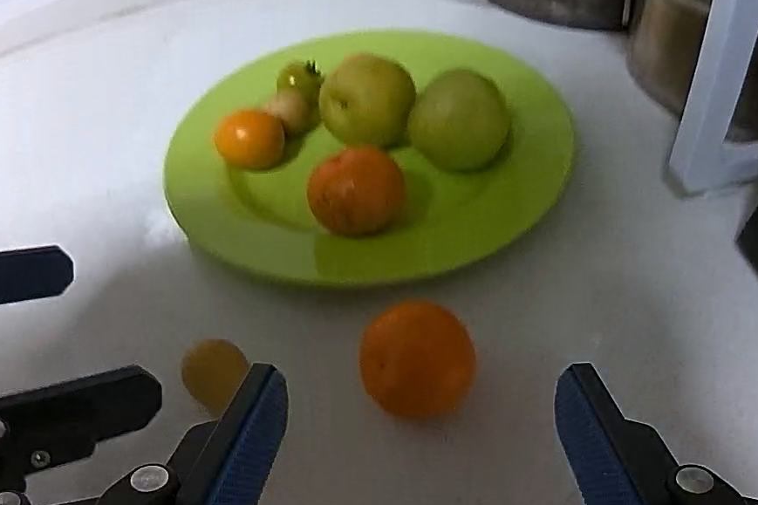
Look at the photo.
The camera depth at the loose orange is 7 inches.
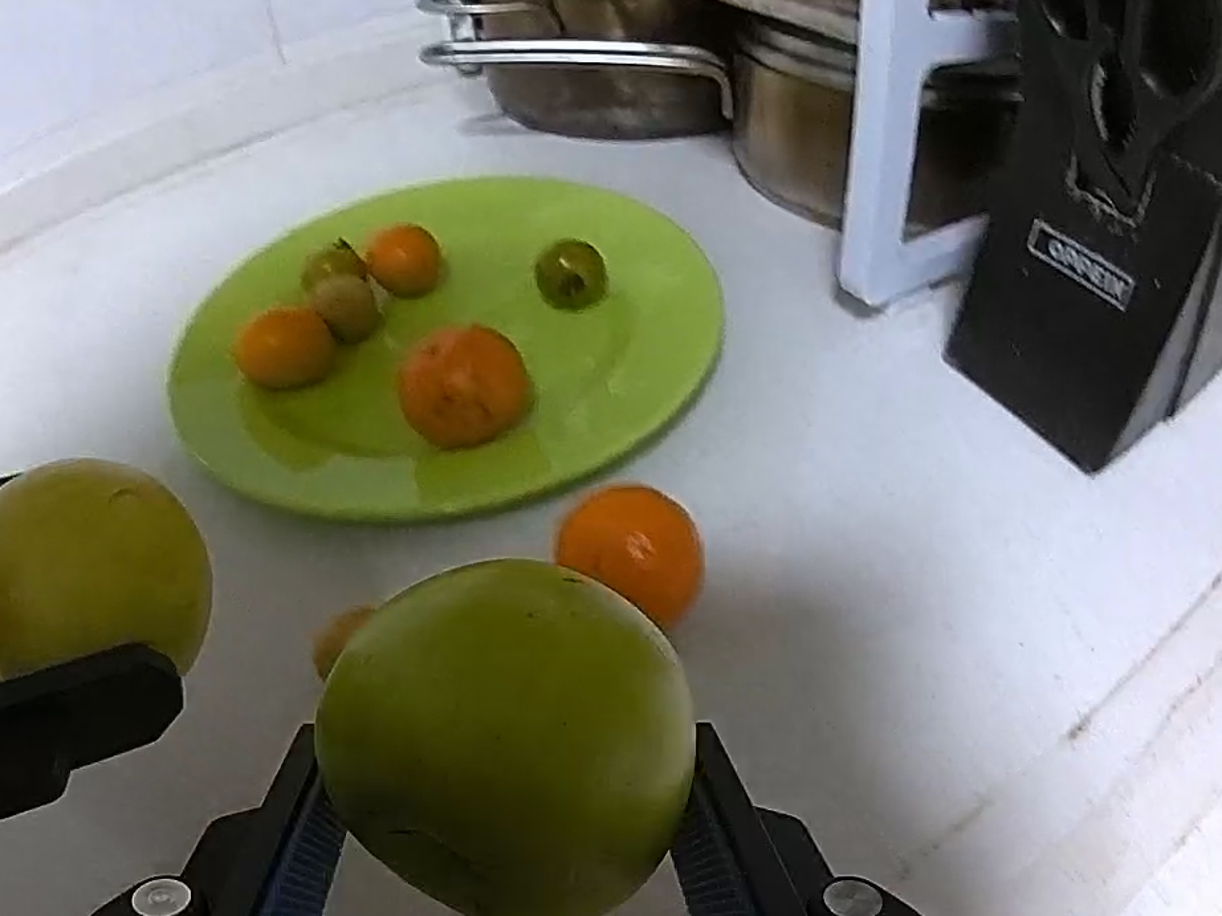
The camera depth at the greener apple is 3 inches.
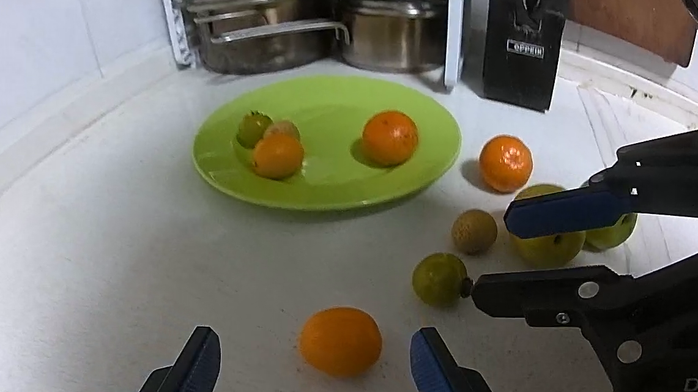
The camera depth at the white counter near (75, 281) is 9 inches.
